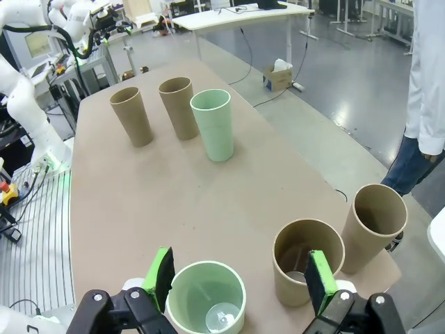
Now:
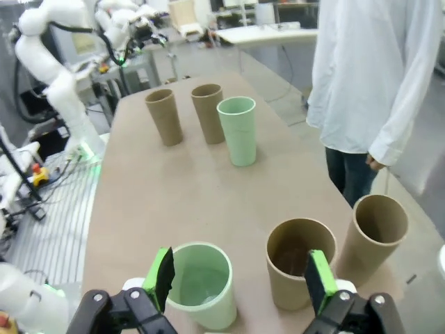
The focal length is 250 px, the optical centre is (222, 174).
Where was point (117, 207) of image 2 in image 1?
[96, 221]
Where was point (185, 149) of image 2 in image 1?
[157, 148]
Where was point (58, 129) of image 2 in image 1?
[21, 138]
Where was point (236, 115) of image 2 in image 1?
[212, 111]
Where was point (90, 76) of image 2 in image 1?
[47, 79]
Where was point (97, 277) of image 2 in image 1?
hidden
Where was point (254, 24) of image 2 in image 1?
[209, 8]
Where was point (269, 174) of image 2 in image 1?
[250, 167]
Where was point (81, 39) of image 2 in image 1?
[35, 40]
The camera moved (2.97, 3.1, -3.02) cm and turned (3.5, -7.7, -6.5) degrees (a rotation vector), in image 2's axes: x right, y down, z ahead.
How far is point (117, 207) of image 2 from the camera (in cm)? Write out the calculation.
Match in image 1: (96, 221)
Lens distortion: too large to triangulate
Depth ~ 60.0 cm
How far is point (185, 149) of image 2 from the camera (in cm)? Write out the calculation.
Match in image 1: (157, 148)
Lens distortion: small
With the camera's turn undone = (157, 148) rotated by (-3.5, 7.7, 6.5) degrees = (194, 159)
Disparity in y = 159 - 149 = 10 px
Pixels from centre = 159 - 174 = -15 px
Depth = (focal length * move down - pixels from centre * move ahead) / disparity = (250 * 3.1 - (-15) * (-3.02)) / 10 = (775 - 45.3) / 10 = 729.7 / 10 = 73.0 cm
